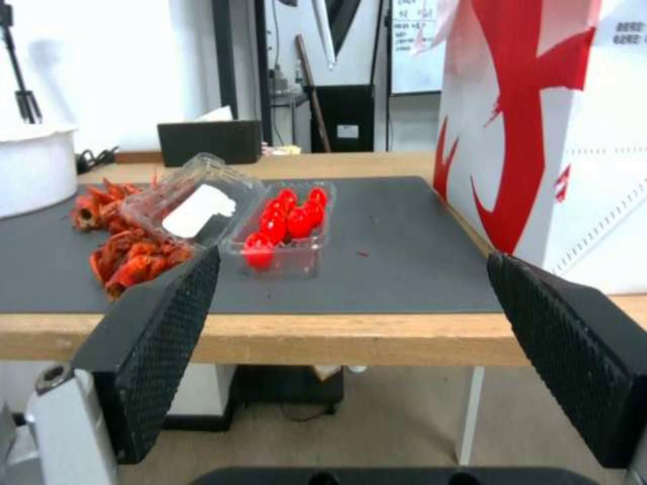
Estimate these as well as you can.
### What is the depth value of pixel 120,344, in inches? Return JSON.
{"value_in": 2.9}

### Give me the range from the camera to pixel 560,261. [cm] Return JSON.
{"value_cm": 27.1}

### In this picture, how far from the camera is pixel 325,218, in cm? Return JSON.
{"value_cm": 36.5}

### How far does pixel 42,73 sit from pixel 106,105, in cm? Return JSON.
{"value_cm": 17.0}

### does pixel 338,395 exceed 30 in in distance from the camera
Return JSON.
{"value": true}

